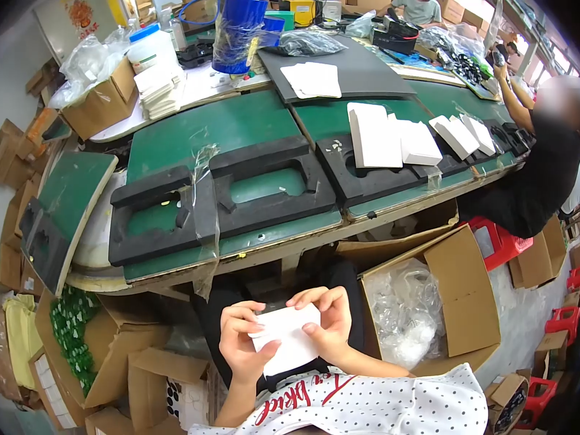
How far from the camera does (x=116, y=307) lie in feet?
2.003

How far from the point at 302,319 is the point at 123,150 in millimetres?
653

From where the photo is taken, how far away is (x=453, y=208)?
1001mm

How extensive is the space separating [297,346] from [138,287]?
1.231 ft

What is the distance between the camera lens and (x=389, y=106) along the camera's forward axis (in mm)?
495

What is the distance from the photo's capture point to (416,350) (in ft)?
2.309

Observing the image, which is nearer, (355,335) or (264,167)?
(264,167)

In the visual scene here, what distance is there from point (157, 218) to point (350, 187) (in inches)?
12.87

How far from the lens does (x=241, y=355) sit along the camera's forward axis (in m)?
0.214

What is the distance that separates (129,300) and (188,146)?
2.276ft

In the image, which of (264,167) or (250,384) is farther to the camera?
(264,167)

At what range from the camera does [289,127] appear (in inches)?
17.70

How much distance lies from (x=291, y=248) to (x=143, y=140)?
1.485 ft

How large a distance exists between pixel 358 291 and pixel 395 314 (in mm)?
445

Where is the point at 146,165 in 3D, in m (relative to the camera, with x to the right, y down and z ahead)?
(-0.312, -0.118, 0.404)

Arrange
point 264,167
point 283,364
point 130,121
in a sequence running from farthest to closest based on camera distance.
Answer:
1. point 130,121
2. point 264,167
3. point 283,364

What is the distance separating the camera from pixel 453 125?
409mm

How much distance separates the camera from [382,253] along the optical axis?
675 mm

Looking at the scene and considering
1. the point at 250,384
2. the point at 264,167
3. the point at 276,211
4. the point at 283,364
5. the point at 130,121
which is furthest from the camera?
the point at 130,121

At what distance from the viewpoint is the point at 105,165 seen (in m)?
0.405

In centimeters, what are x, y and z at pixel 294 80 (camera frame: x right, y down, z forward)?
(1.7, -33.5, 46.9)

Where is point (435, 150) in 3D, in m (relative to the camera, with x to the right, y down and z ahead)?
(0.287, -0.133, 0.355)
